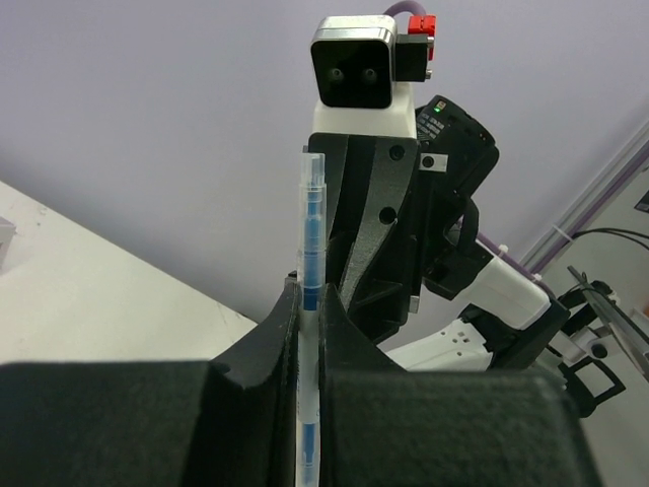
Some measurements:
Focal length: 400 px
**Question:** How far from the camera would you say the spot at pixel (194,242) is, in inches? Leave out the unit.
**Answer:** 28.4

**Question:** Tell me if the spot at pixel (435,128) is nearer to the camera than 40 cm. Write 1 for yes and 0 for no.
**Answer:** 1

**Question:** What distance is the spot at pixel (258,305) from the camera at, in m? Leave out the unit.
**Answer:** 0.753

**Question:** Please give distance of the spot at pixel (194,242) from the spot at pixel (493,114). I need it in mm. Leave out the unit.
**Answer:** 554

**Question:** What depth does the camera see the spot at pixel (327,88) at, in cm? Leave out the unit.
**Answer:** 21.4

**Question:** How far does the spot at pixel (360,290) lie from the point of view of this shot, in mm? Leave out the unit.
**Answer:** 181

